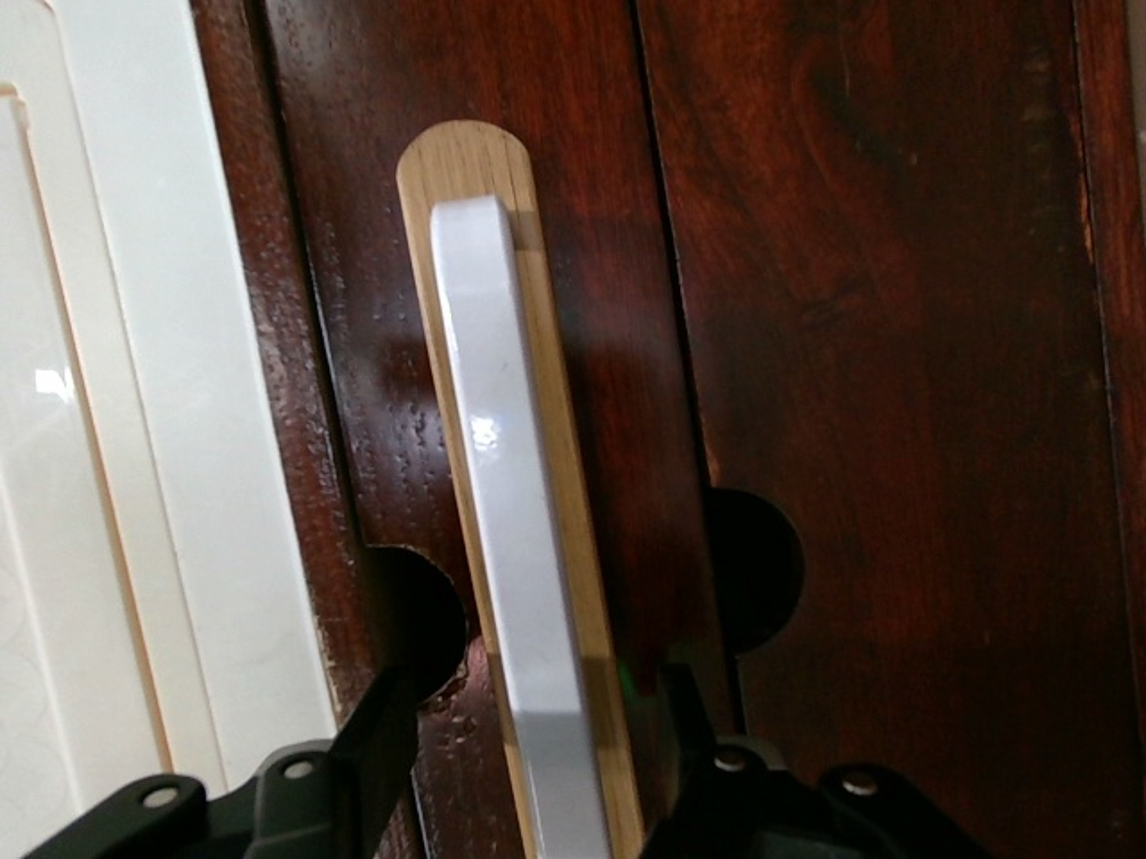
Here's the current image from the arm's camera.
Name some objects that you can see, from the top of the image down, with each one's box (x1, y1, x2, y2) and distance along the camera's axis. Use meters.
- dark brown wooden cabinet: [193, 0, 1146, 857]; 0.153 m
- white panel: [54, 0, 335, 784]; 0.144 m
- white panel: [0, 0, 224, 789]; 0.144 m
- white panel: [0, 89, 161, 855]; 0.161 m
- light wooden strip: [398, 122, 643, 857]; 0.145 m
- white handle: [432, 197, 611, 859]; 0.120 m

